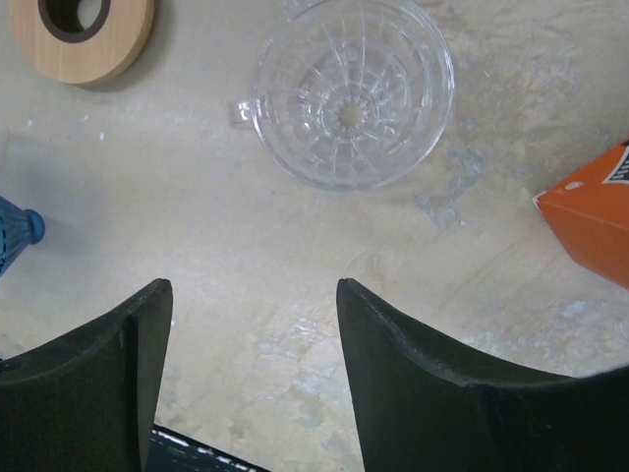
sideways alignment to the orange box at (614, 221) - Right 6.9 in.
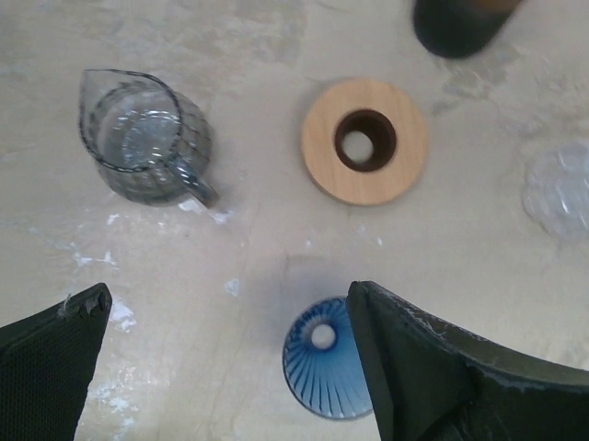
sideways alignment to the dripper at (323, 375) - Right 2.6 in.
